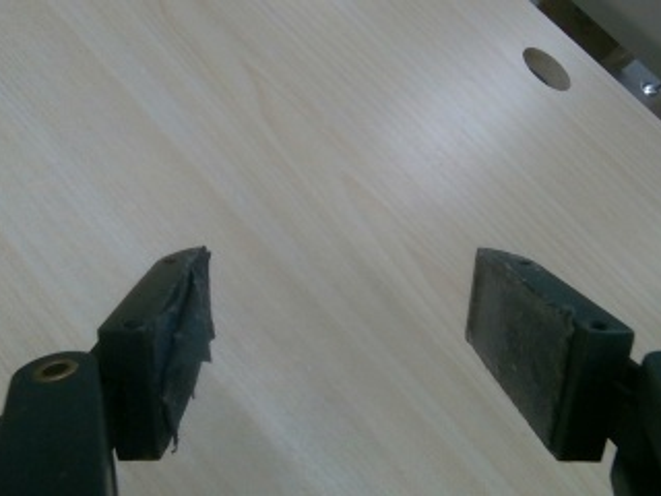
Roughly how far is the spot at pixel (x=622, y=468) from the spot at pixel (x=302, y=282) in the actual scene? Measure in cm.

About 14.2 centimeters

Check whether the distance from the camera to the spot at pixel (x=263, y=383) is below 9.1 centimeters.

No

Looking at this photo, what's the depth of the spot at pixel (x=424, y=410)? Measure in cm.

About 19.7 centimeters

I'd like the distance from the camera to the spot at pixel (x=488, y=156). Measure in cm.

About 30.3 centimeters

